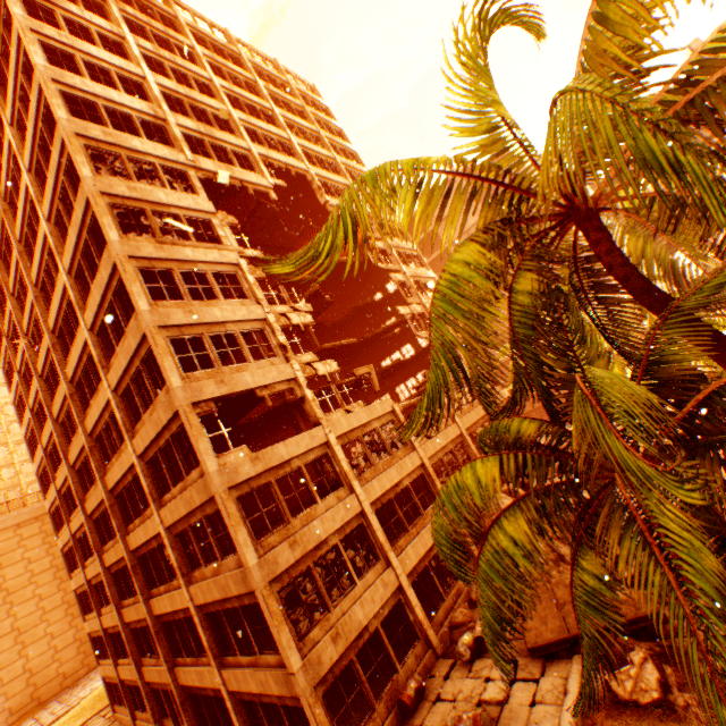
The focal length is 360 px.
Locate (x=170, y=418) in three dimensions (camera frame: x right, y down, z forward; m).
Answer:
(-6.49, 1.86, 12.26)

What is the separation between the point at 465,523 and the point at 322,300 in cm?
2308

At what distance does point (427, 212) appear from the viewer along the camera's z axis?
5.16m

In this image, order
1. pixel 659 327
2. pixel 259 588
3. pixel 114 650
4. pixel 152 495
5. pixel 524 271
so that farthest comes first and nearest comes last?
pixel 114 650 > pixel 152 495 > pixel 259 588 > pixel 524 271 > pixel 659 327

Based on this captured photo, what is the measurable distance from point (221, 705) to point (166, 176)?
23.2 meters

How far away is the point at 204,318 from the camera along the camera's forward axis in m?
13.9

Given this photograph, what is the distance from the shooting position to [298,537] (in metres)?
12.0

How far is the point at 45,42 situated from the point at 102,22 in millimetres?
4992

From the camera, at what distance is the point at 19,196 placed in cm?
1998

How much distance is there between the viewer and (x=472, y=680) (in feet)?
37.1

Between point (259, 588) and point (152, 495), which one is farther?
point (152, 495)

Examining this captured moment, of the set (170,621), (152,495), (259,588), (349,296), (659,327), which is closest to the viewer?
(659,327)

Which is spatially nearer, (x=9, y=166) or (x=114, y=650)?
(x=9, y=166)

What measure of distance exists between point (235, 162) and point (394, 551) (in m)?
21.8

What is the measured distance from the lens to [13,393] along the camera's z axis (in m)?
28.3

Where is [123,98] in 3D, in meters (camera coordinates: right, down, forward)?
(-11.26, -12.43, 17.03)

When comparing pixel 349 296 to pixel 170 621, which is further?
pixel 349 296

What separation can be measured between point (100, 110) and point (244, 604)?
68.0ft

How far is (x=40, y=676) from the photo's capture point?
1400 inches

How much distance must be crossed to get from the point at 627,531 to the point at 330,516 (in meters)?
12.0

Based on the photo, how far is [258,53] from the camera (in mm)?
31500

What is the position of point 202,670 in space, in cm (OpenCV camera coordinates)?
(-617, 1184, 1396)

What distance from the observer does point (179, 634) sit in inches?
601
